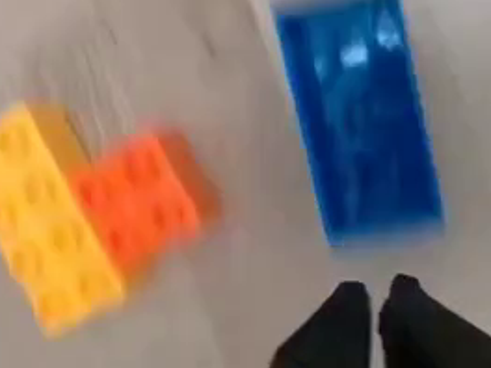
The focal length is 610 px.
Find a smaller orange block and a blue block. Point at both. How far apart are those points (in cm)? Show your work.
Smaller orange block: pixel (145, 199), depth ~ 17.0 cm
Blue block: pixel (359, 103), depth ~ 15.0 cm
Gap in the image plane ~ 6.3 cm
Depth gap = 17.0 - 15.0 = 2.0 cm
Straight-line distance = sqrt(gap in the image plane**2 + depth gap**2) = sqrt(6.3**2 + 2.0**2) = 6.6 cm
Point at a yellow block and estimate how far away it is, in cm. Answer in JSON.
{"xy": [38, 244], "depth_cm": 17.9}
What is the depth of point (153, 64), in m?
0.182
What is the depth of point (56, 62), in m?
0.188
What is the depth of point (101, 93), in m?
0.187
